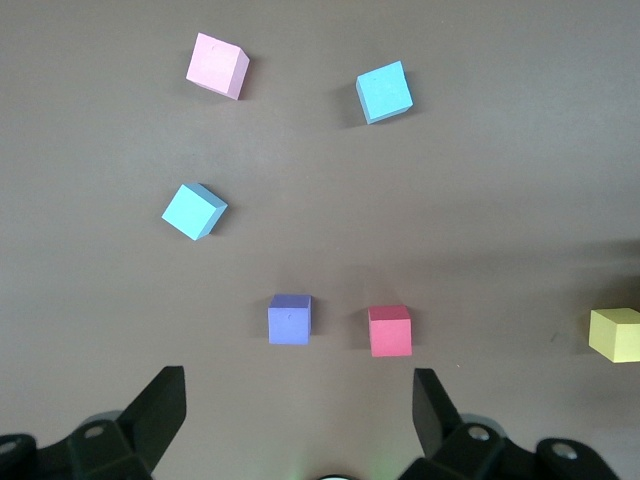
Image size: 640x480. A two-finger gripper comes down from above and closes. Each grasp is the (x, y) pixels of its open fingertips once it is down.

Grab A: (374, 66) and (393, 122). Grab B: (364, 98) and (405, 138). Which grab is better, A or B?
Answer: A

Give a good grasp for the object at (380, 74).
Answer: [[355, 105], [409, 85]]

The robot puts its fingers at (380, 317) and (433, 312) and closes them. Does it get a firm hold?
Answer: No

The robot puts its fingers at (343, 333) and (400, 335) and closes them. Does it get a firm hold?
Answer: No

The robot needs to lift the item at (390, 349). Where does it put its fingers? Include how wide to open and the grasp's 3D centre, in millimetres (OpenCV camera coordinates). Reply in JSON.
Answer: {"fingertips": [[362, 330], [413, 328]], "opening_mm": 81, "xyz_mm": [103, 135, 614]}

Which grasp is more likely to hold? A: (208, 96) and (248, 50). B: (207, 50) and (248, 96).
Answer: A

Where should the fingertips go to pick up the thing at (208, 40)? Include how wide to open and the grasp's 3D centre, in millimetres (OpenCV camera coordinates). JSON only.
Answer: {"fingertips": [[196, 88], [245, 48]], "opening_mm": 90, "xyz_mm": [-147, -251, 552]}

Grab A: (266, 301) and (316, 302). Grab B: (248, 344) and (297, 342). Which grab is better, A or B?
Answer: A

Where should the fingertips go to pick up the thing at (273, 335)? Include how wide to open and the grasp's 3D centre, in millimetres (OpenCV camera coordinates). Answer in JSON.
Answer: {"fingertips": [[266, 318], [317, 317]], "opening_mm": 83, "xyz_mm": [-50, 117, 620]}

